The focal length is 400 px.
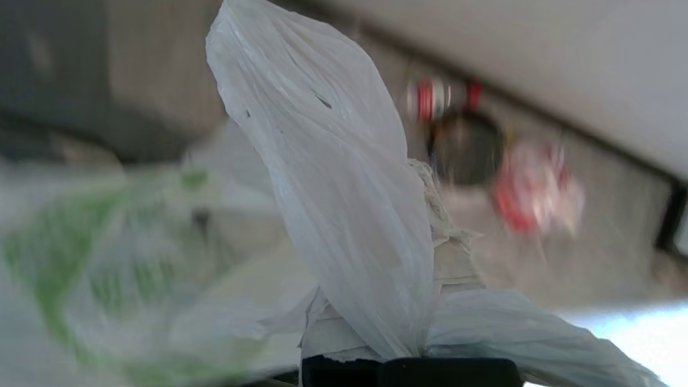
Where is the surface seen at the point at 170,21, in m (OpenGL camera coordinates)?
(-0.335, 0.332, -0.776)

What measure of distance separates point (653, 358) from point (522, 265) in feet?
1.501

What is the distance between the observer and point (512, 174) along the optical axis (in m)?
0.831

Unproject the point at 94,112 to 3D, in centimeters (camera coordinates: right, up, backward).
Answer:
(-45.9, 14.9, -74.5)

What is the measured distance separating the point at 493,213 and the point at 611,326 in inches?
17.10

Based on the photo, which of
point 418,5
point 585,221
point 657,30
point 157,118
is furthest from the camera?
point 585,221

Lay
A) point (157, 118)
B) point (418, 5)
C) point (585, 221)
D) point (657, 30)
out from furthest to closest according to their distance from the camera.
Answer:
point (585, 221)
point (157, 118)
point (418, 5)
point (657, 30)

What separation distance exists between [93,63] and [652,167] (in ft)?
4.249

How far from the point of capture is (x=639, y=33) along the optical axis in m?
0.528

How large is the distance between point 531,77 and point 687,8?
0.276 m

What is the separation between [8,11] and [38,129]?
21.6 cm

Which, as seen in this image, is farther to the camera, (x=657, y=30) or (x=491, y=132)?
(x=491, y=132)

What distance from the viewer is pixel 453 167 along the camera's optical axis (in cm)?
81.4

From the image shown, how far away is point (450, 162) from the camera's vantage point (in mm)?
814

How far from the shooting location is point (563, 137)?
0.948 metres

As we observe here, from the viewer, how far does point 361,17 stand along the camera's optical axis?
746mm

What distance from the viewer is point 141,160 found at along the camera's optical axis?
75.9 centimetres

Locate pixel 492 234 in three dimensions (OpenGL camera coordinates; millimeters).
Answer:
(338, -93, -906)

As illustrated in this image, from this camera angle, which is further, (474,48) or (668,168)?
(668,168)

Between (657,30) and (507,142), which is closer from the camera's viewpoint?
(657,30)

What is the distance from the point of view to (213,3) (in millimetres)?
790

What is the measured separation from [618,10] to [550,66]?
6.91 inches

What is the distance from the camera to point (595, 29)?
0.551 meters
